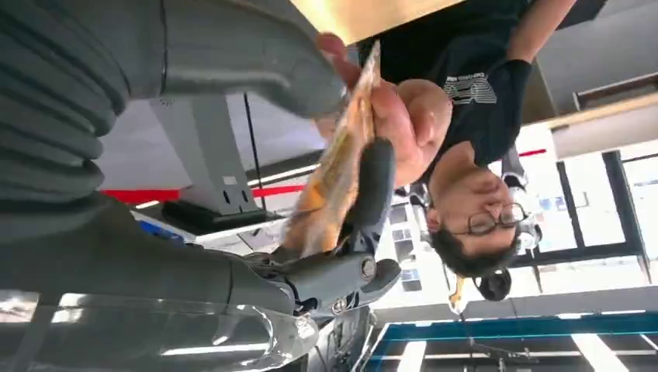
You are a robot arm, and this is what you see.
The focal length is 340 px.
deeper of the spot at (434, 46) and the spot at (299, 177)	spot at (299, 177)
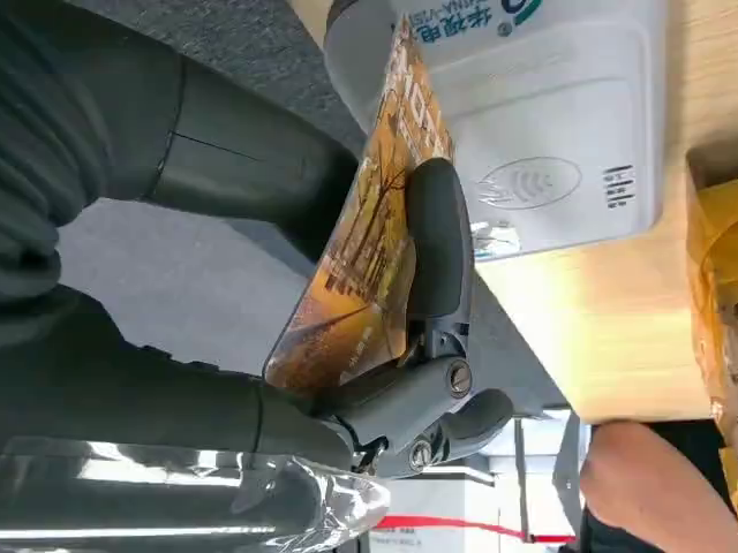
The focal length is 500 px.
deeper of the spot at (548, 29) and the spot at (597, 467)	spot at (597, 467)
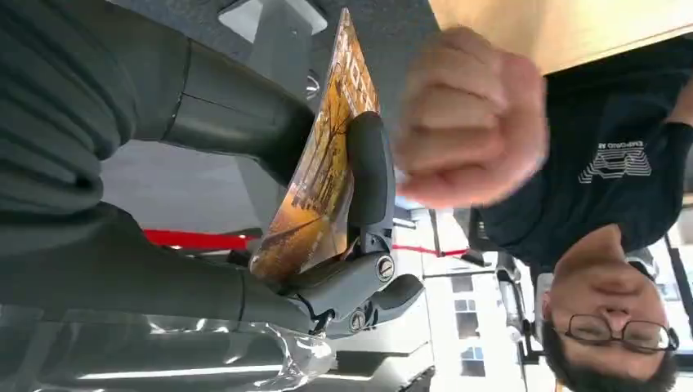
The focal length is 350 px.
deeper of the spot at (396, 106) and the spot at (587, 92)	spot at (396, 106)
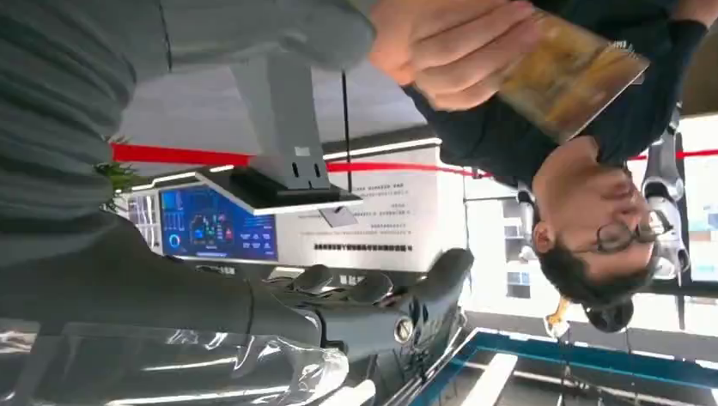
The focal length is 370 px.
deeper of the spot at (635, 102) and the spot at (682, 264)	spot at (682, 264)
